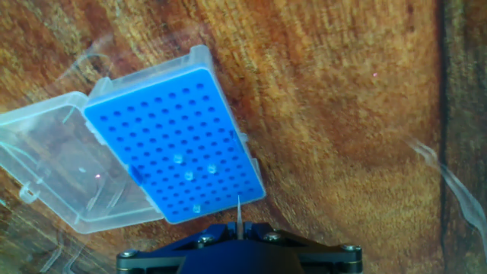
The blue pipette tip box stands 3.5 centimeters high.
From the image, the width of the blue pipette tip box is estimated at 8.1 centimeters.
